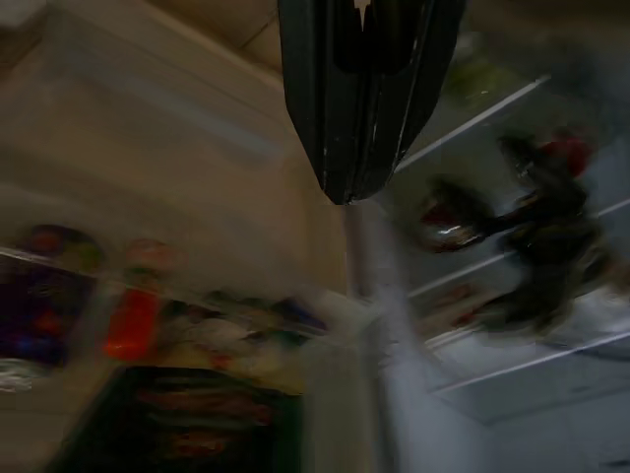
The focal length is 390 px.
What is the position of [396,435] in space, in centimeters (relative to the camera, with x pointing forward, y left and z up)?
(49.5, -10.3, -24.5)

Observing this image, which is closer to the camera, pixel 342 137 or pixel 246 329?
pixel 342 137

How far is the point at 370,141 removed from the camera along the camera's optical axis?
0.082 meters

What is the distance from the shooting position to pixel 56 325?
252mm

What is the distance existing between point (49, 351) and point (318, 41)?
0.871ft

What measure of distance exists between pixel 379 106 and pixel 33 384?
0.953ft

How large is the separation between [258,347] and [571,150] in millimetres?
652

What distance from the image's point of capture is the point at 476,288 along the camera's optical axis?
67.1 centimetres

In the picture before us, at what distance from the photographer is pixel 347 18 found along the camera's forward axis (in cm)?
6.6

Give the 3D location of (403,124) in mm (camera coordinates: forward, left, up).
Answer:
(79, -18, 24)

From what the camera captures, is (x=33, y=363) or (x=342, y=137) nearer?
(x=342, y=137)

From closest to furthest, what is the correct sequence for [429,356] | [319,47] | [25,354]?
[319,47], [25,354], [429,356]

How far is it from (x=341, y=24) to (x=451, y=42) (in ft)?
0.065

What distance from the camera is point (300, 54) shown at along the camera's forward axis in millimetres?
69

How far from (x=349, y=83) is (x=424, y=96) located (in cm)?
1.5

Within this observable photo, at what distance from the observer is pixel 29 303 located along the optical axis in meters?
0.248

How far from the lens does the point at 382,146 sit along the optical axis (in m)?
0.084

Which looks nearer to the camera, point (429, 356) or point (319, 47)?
point (319, 47)

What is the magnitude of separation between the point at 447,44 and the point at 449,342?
2.127 feet

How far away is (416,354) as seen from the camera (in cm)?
65.1

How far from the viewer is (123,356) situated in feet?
0.884

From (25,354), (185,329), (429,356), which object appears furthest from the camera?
(429,356)

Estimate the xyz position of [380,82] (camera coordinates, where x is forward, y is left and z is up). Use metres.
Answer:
(0.072, -0.012, 0.030)
